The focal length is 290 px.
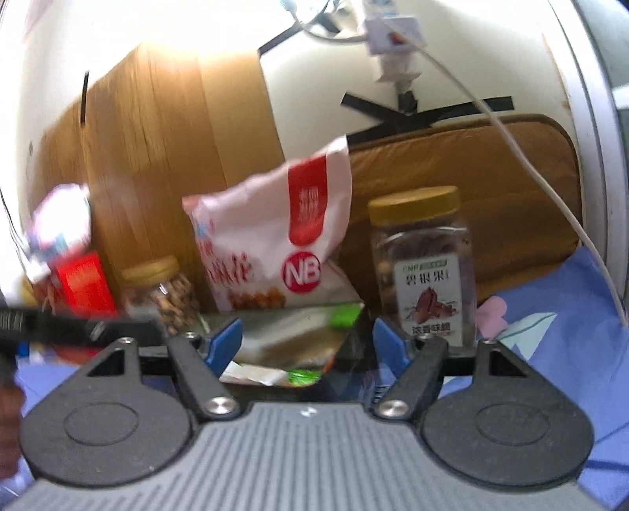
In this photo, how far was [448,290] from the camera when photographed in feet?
0.760

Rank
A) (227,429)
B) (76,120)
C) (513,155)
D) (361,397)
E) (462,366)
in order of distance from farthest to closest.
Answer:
(76,120) → (513,155) → (361,397) → (462,366) → (227,429)

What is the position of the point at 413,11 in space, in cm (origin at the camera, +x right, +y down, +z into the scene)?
(13.5, -31.0, 26.2)

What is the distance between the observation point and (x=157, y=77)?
14.12 inches

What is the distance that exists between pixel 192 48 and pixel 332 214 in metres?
0.336

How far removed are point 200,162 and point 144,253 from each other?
0.642ft

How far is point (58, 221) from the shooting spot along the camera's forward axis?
364 millimetres

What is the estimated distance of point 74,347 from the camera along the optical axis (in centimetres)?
10.4

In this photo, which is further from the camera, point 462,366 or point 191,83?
point 191,83

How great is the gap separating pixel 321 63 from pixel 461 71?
0.178 m

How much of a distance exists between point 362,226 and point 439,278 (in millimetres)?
114

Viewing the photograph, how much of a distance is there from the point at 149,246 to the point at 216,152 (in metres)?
0.203

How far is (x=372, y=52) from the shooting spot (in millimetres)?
246

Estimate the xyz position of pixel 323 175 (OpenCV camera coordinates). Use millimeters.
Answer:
(15, -79, 294)

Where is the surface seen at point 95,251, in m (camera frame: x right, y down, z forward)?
(-0.417, -0.002, 0.465)

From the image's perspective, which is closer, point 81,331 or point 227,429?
point 227,429

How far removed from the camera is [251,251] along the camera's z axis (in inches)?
12.29

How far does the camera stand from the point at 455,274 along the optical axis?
8.94 inches

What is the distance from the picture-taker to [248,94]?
0.343 meters

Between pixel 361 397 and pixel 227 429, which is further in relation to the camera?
pixel 361 397

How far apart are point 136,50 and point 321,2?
1.083 feet

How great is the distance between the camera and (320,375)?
0.148 metres

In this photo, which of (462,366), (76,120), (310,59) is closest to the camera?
(462,366)
